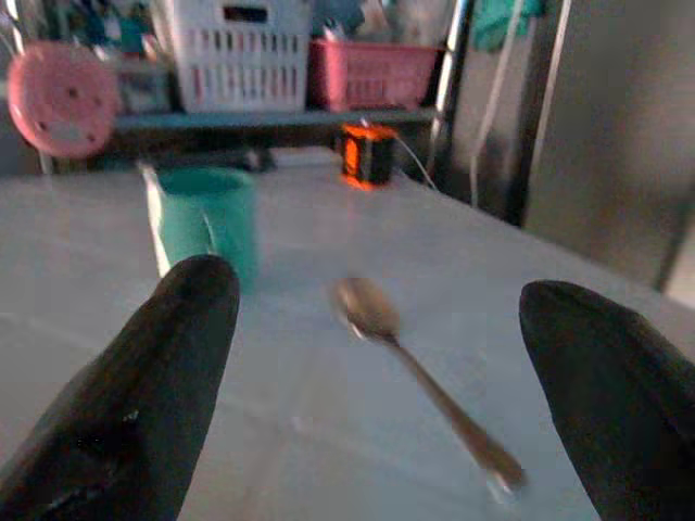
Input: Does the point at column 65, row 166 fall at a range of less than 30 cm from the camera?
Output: Nope
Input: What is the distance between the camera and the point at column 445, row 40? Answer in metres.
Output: Roughly 0.869 m
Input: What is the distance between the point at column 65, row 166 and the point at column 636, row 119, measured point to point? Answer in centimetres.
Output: Roughly 101.0 cm
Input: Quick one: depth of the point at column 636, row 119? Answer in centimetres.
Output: Roughly 83.8 cm
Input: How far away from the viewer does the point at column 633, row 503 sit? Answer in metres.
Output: Roughly 0.065 m
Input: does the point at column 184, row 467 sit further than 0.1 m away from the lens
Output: Nope
